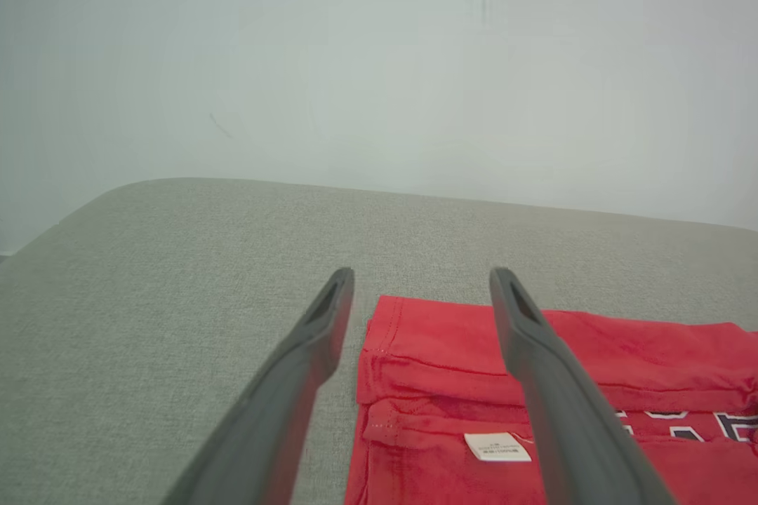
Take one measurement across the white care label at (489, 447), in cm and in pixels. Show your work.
Actual span: about 2.7 cm
Opposite edges: (469, 447), (523, 447)
Span in pixels = 523 - 469 = 54 px
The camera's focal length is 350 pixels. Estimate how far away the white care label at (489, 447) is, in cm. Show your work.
Distance = focal length * actual span / span in pixels = 350 * 2.7 / 54 = 17.5 cm
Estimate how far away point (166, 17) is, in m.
0.471
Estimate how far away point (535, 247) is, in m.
0.366
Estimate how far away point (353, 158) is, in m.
0.601
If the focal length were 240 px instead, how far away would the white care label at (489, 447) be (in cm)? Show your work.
Distance = focal length * actual span / span in pixels = 240 * 2.7 / 54 = 12.0 cm
